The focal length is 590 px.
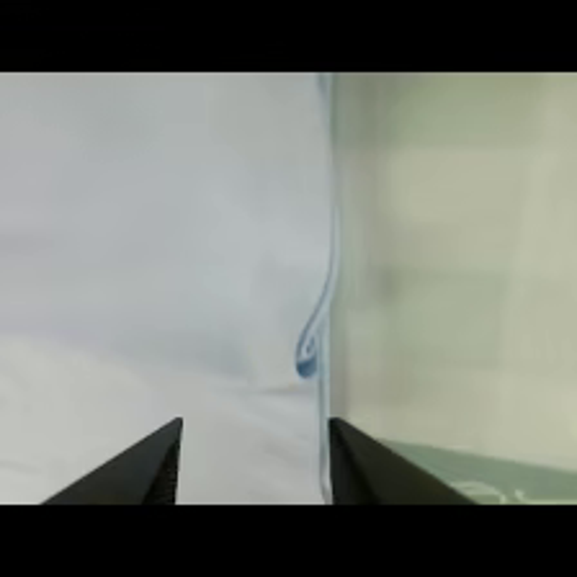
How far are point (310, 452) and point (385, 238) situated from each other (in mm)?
120

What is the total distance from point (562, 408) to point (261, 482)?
0.494 feet

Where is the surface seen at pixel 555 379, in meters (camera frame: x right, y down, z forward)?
(0.105, 0.020, 0.203)

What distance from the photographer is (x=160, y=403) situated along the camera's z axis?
0.296 metres

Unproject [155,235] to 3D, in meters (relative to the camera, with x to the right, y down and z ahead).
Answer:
(-0.038, -0.034, 0.234)

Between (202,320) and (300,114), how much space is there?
10.1 centimetres

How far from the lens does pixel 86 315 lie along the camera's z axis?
28.0 cm

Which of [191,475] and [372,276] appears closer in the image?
[372,276]

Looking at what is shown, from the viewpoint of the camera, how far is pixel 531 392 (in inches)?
8.27

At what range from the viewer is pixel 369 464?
0.155m

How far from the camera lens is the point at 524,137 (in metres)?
0.161

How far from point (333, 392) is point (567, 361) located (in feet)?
0.290

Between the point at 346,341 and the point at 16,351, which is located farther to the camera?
the point at 16,351

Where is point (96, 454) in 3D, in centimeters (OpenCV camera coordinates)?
(-9.1, 7.9, 34.9)

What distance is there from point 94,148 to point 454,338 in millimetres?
149

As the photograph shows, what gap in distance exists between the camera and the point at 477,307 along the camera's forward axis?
0.198m

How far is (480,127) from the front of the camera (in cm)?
16.4

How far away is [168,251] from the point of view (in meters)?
0.236

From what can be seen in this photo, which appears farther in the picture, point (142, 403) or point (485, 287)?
point (142, 403)

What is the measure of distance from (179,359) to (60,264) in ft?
0.225

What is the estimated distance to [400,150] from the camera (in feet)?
0.579
